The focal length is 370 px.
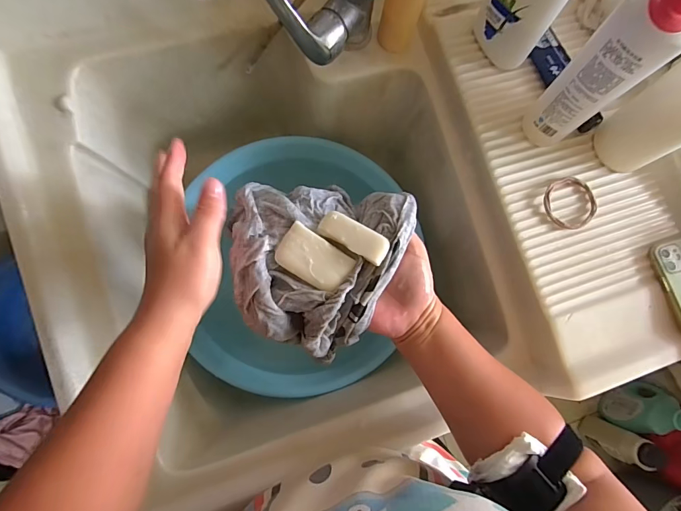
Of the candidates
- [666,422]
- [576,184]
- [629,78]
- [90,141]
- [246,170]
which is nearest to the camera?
[629,78]

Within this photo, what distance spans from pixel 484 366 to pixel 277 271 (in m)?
0.195

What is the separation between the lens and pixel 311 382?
19.17 inches

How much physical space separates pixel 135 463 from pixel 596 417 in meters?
1.630

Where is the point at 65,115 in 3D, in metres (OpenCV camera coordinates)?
(-0.287, -0.146, 0.425)

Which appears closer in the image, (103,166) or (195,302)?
(195,302)

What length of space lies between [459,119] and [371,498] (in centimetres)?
38.9

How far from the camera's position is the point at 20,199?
39.6 cm

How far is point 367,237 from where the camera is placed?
0.305 metres

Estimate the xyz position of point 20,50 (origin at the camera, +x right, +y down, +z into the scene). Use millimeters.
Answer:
(-333, -214, 432)

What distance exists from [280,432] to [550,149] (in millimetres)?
452

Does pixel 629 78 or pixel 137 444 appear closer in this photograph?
pixel 137 444

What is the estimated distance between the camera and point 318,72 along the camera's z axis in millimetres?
451

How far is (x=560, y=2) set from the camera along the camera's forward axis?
1.131 ft

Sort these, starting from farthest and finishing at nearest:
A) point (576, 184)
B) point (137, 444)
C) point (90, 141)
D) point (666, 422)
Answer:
point (666, 422) > point (90, 141) > point (576, 184) > point (137, 444)

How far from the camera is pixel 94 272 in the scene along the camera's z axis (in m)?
0.416

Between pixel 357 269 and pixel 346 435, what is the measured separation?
0.202m

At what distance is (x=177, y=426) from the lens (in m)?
0.445

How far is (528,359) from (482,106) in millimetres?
293

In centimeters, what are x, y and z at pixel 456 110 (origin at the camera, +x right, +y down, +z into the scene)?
(13.6, -16.6, 42.8)

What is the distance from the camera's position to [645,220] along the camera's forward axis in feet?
1.289

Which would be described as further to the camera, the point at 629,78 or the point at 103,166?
the point at 103,166

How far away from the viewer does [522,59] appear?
418 mm
